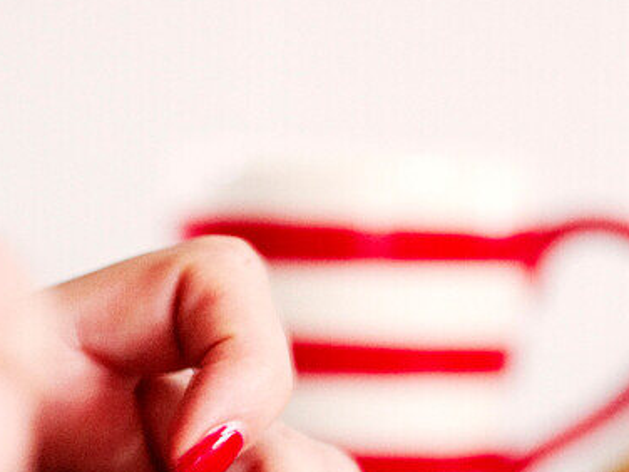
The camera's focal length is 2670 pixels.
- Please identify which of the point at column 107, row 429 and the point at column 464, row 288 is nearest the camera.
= point at column 107, row 429
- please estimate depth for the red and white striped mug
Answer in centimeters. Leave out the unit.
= 62.6
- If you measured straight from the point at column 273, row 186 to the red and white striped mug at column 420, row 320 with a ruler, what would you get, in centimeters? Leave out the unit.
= 4.7
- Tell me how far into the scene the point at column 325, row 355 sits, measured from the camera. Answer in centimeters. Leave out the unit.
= 62.5
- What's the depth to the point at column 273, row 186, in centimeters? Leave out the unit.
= 62.6
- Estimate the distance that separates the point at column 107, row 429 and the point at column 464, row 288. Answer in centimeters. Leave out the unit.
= 20.0
